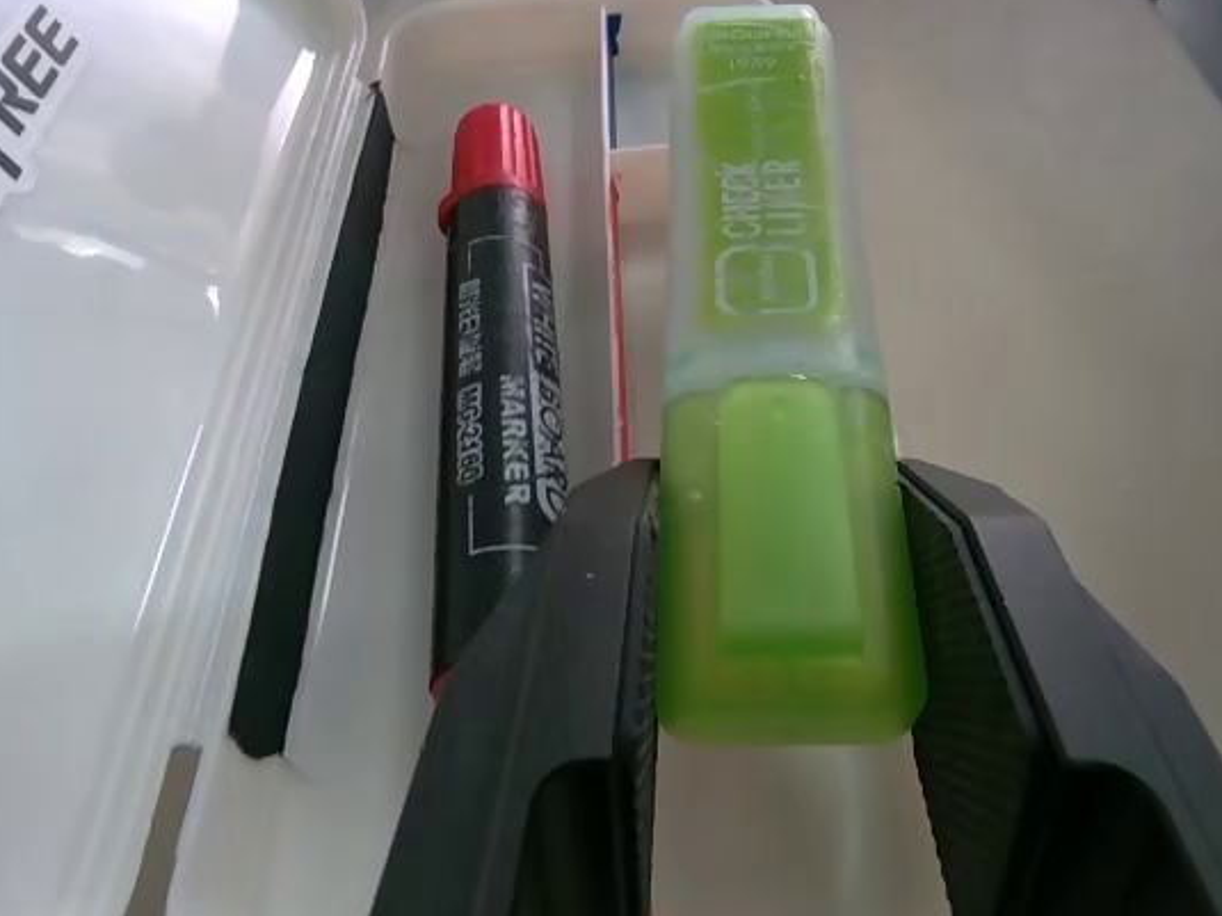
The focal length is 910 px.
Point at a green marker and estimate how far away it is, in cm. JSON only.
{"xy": [789, 624], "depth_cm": 7.9}
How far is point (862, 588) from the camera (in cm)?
8.1
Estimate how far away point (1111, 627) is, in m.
0.067
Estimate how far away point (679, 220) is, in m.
0.112
